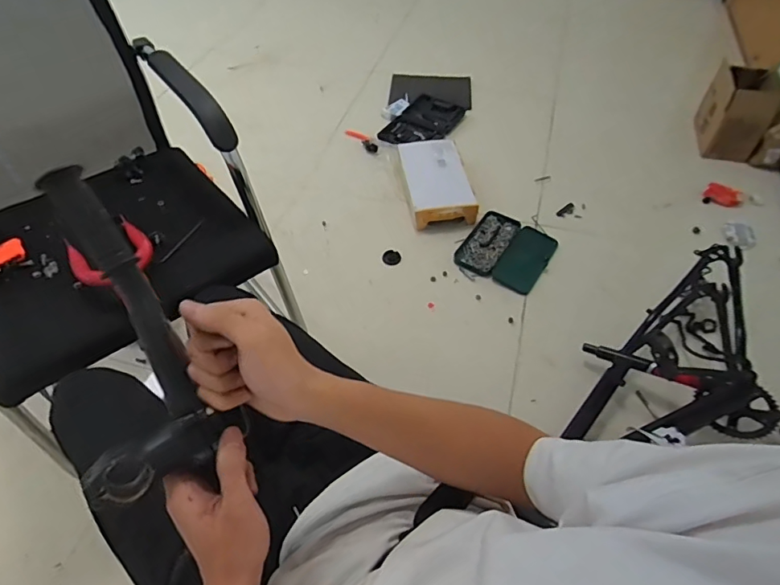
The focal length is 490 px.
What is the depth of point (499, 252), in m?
1.482
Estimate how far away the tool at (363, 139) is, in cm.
183.7
